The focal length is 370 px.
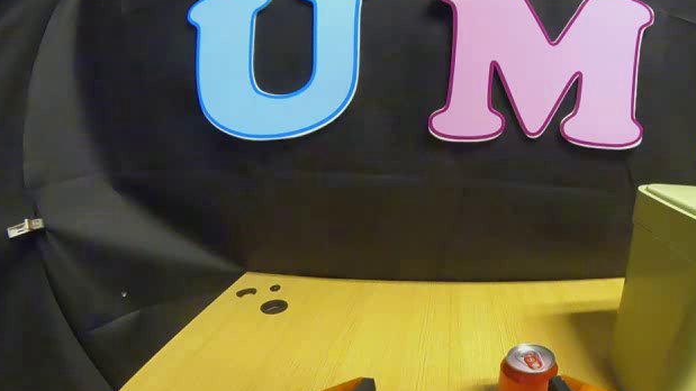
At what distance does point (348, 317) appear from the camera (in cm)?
58.1

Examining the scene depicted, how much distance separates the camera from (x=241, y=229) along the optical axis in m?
0.70

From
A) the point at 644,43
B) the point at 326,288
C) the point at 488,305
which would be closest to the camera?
the point at 644,43

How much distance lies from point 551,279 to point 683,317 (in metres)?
0.42

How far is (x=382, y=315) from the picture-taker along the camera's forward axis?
0.58m

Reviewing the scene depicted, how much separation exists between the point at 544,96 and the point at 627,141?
164mm

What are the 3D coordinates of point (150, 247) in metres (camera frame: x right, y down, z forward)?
(-0.444, 0.112, 0.700)

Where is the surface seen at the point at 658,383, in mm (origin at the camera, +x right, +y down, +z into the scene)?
(299, 220, 213)

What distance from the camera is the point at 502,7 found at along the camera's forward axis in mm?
435

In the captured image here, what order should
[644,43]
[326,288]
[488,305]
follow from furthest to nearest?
[326,288] → [488,305] → [644,43]

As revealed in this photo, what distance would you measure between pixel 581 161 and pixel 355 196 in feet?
1.25

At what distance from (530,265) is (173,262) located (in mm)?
737

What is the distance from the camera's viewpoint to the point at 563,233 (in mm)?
539

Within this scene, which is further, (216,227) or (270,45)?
(216,227)

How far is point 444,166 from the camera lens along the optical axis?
0.55 metres

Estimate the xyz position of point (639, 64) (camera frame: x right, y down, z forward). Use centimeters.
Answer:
(42.8, -25.5, 39.2)

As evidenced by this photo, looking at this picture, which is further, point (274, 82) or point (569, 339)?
point (274, 82)

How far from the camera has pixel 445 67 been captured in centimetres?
49.7

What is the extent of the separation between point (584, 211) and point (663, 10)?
0.44m

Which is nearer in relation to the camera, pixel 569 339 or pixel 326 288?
pixel 569 339

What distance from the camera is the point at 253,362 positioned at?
47.4 cm

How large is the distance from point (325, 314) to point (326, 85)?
42.7cm

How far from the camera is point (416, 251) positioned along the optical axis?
24.84 inches
